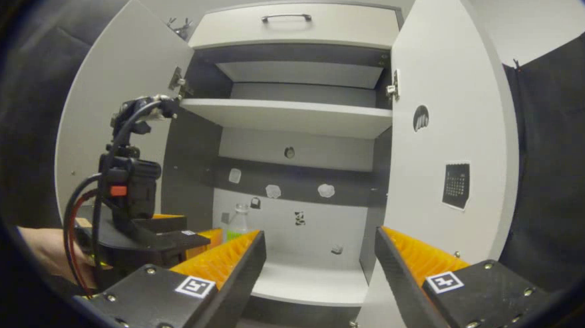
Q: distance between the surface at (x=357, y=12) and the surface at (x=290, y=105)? Estimated: 0.312 meters.
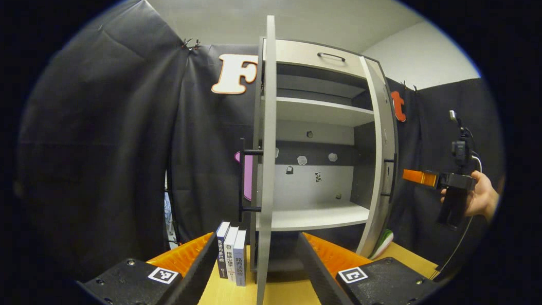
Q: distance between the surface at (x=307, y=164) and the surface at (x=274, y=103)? Estimated: 0.558 meters.
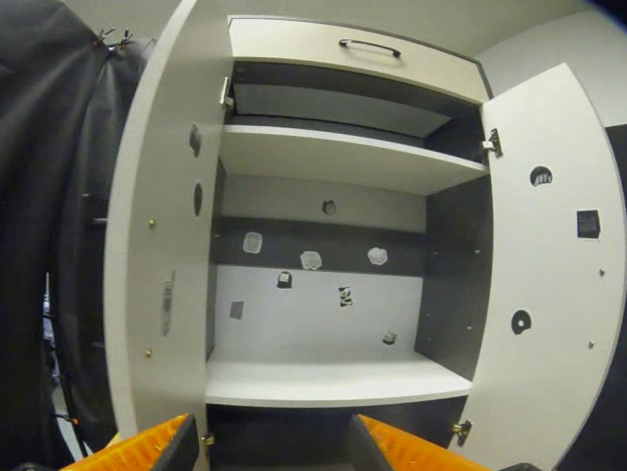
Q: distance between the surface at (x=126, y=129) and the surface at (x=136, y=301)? Estimated: 0.120 meters.
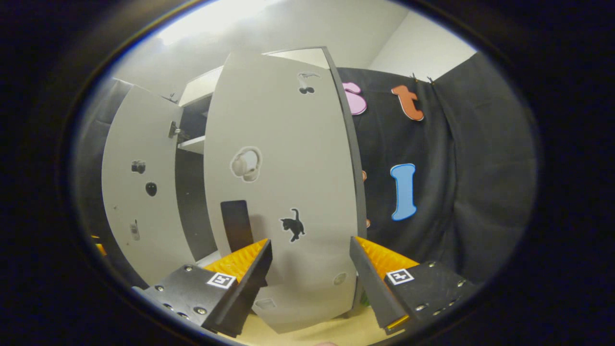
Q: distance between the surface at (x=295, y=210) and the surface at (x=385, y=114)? Estimated: 0.718 meters.
